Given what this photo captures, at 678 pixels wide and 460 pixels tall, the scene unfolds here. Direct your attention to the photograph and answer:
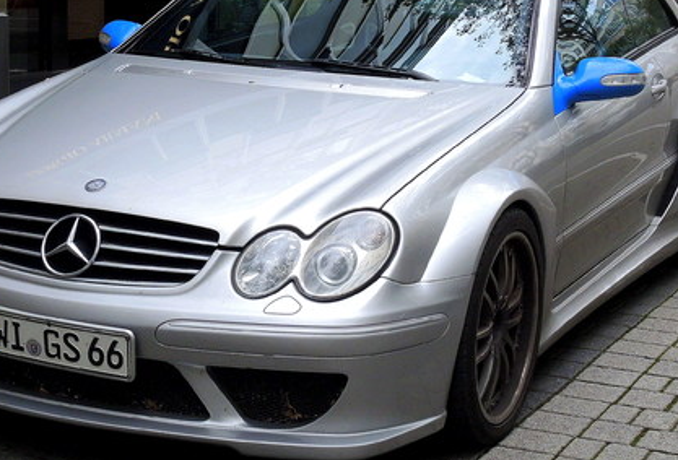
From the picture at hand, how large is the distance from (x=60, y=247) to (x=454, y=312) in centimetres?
111

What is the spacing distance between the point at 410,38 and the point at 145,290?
5.64ft

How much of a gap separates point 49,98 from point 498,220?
1.65 meters

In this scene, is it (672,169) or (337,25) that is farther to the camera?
(672,169)

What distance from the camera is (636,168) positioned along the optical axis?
6.08m

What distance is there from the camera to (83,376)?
437cm

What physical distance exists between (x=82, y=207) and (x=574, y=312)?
6.41ft

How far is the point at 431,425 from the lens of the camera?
14.5 feet

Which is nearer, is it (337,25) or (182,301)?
(182,301)

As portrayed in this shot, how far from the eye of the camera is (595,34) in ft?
19.6

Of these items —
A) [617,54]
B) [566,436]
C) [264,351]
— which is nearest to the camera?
[264,351]

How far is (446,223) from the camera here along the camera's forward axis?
14.6 feet

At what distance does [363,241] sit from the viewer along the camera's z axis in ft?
13.9

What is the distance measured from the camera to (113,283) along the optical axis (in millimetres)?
4246

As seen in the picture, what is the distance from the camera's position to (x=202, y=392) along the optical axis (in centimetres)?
420

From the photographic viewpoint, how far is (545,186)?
16.6 feet

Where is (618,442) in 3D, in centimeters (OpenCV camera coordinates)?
(86, 66, 485)

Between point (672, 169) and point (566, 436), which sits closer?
point (566, 436)

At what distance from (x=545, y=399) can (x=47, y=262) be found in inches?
73.0

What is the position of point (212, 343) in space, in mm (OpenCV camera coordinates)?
(-333, 299, 4103)

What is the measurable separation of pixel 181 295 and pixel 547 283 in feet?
4.70

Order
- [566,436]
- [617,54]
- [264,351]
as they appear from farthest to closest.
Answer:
[617,54] → [566,436] → [264,351]

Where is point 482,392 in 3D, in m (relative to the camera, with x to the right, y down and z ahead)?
(0.43, 0.49, 4.69)
